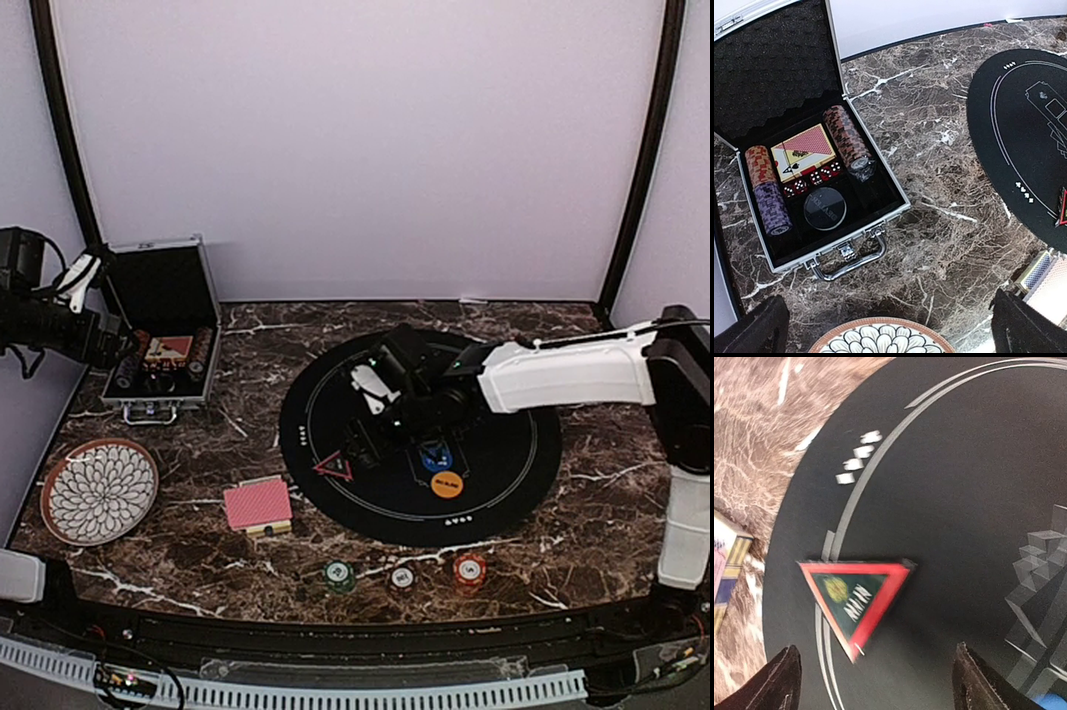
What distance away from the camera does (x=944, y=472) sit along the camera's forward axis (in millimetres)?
150

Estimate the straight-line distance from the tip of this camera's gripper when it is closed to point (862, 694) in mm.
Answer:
69

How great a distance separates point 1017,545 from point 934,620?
0.219ft

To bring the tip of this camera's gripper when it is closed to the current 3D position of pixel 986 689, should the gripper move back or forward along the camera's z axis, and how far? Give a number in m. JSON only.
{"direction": "back", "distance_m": 0.028}

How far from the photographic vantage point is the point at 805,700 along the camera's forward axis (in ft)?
0.47

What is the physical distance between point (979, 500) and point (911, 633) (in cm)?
8.9

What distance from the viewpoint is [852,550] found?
15.2 centimetres

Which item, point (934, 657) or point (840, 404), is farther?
point (840, 404)

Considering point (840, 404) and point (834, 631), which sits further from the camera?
point (840, 404)

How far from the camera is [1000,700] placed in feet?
0.18

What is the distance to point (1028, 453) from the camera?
0.14 meters

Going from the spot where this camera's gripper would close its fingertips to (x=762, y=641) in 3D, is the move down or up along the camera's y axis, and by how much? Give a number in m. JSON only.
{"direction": "down", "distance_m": 0.026}

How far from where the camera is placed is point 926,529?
14.7 cm

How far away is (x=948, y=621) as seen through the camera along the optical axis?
0.14 m

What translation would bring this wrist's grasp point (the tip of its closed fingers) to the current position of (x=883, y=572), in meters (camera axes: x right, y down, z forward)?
(0.001, -0.031, 0.044)

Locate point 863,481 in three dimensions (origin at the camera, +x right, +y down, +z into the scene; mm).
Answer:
(-17, -33, 157)

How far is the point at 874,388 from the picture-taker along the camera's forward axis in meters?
0.17

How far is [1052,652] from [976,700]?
8.8cm

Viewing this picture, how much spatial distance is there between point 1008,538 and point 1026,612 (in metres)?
0.05

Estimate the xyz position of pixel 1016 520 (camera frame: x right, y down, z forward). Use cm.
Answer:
(7.7, -0.8, 14.0)

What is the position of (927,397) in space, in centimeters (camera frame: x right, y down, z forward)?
(2.7, -9.6, 15.9)

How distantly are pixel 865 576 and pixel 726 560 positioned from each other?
9.7cm

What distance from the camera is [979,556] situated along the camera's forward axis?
0.14 m

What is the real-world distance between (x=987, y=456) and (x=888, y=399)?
0.08 metres
